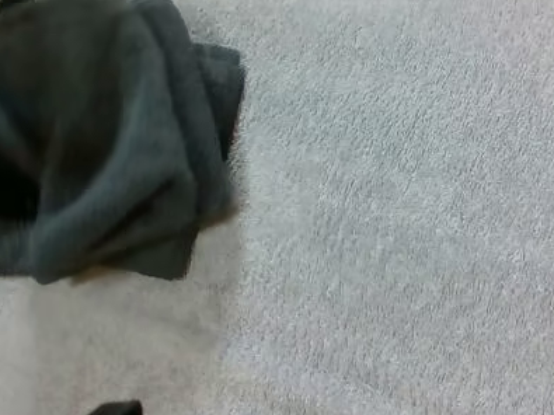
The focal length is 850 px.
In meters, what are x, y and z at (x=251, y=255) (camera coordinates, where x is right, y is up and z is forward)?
(-0.015, -0.028, 0.494)

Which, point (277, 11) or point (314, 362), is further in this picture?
point (277, 11)

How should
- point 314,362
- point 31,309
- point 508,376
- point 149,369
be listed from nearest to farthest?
point 508,376 → point 314,362 → point 149,369 → point 31,309

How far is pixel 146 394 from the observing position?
1.667ft

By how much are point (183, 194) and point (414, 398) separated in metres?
0.174

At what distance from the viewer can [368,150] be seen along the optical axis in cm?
47.0

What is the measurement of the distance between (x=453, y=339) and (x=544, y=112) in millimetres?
119

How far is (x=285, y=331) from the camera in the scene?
1.519 feet

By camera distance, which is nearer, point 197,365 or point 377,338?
point 377,338

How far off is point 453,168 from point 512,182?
0.034 meters

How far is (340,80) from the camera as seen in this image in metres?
0.498

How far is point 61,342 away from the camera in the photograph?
566 mm

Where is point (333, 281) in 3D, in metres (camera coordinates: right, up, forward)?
(0.030, -0.039, 0.455)

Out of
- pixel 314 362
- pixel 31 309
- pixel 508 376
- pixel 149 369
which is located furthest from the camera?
pixel 31 309

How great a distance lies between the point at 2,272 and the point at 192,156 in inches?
5.44

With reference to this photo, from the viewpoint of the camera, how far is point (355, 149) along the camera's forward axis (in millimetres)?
476

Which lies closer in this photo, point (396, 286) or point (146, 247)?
point (396, 286)

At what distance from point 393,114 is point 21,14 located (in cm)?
23.7

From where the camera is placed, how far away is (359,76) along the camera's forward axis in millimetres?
491

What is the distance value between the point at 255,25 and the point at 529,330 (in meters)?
0.274

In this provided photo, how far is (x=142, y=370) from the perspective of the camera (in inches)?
20.31

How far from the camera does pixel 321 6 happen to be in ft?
1.727

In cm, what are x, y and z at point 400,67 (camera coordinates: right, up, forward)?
(6.8, 7.7, 47.6)
